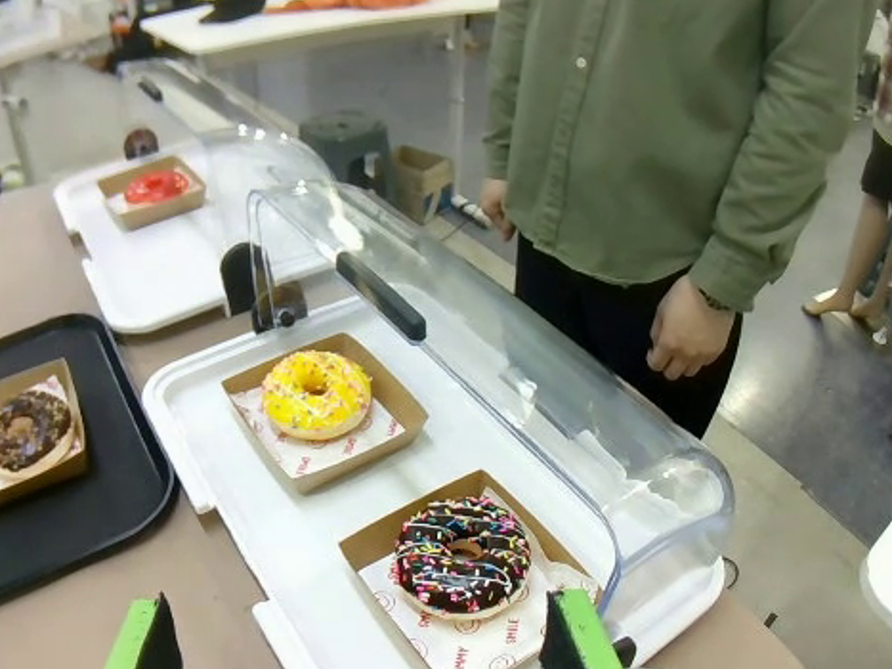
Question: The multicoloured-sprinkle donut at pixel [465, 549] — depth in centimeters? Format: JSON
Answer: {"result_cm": 45.4}

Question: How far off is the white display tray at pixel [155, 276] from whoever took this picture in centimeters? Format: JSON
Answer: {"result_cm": 77.1}

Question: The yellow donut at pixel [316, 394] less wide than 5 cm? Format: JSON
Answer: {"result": false}

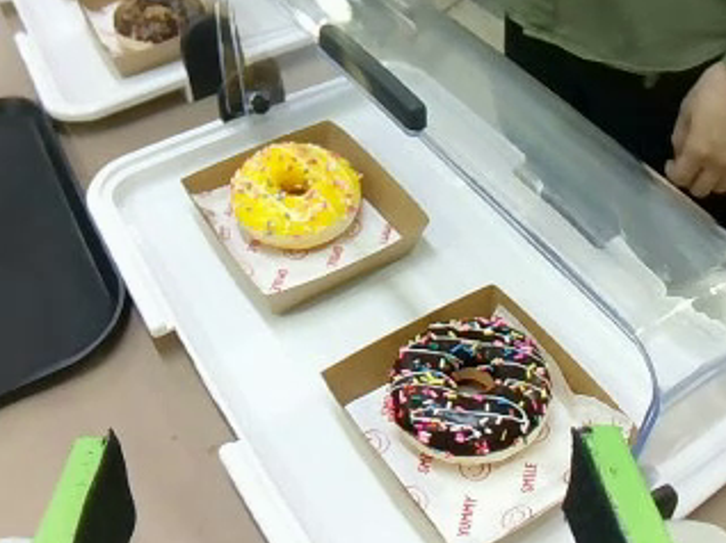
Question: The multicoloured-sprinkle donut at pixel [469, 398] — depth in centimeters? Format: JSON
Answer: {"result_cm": 44.8}

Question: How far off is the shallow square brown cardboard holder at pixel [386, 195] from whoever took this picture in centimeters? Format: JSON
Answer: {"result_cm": 59.4}

